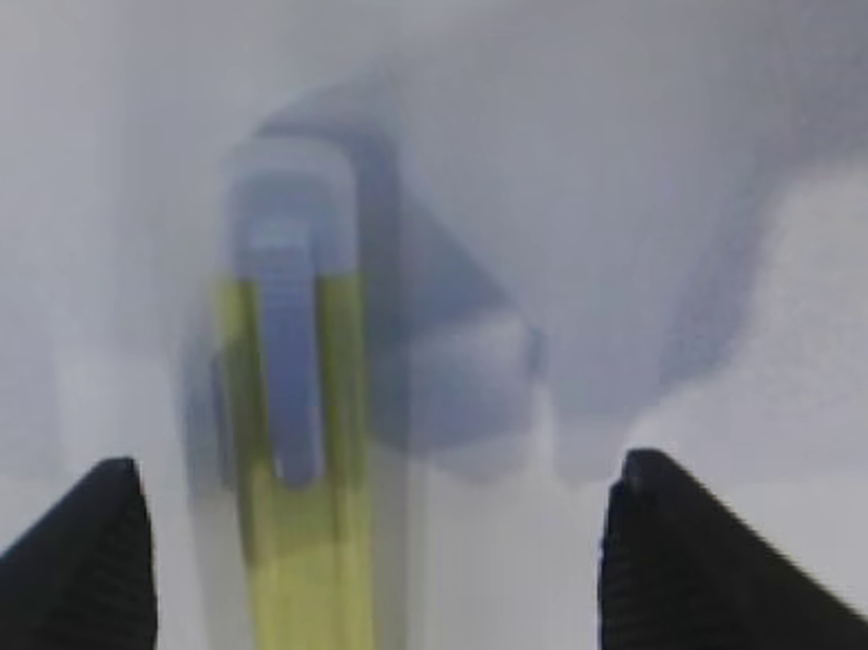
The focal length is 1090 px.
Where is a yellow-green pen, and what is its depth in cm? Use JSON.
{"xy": [289, 293], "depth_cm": 11.0}
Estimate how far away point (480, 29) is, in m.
0.111
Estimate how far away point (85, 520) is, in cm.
10.1
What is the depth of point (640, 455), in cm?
11.5
